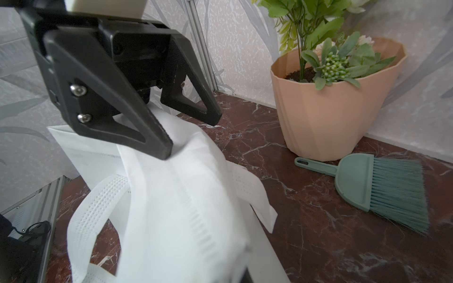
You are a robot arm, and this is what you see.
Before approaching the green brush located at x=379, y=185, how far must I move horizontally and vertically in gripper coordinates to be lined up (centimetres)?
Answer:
It's 27.6 centimetres right and 9.8 centimetres down.
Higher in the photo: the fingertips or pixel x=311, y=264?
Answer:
In the photo, the fingertips appear higher than pixel x=311, y=264.
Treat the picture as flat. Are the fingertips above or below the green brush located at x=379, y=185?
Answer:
The fingertips appear below the green brush located at x=379, y=185 in the picture.
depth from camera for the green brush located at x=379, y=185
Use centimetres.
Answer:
27.8 centimetres from the camera.
